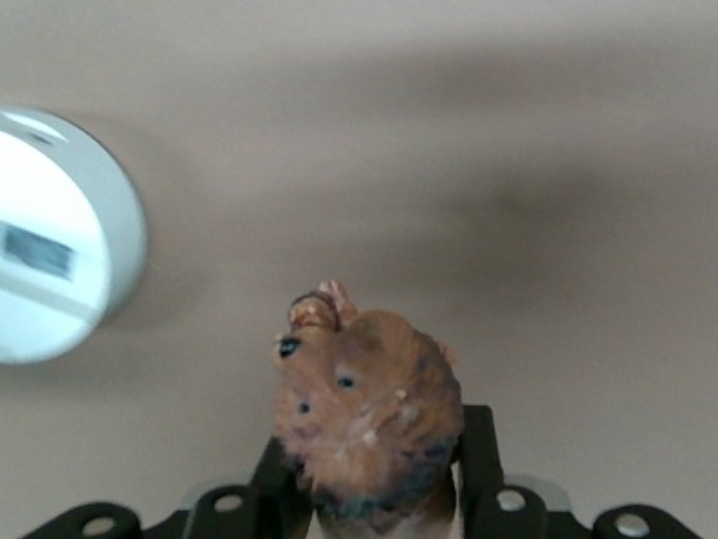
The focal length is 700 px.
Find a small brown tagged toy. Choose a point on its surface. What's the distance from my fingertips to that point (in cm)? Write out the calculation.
Where the fingertips would meet: at (385, 446), depth: about 16.4 cm
Small brown tagged toy: at (370, 413), depth: about 11.8 cm
Forward = object depth - fingertip depth = 11.8 - 16.4 = -4.6 cm
Right of the fingertips: about 0.0 cm
Down from the fingertips: about -2.3 cm
Straight-line distance = sqrt(forward^2 + right^2 + down^2) = sqrt((-4.6)^2 + 0.0^2 + (-2.3)^2) = 5.1 cm
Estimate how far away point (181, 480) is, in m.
0.391
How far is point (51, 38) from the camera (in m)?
0.318
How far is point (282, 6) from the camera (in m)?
0.307
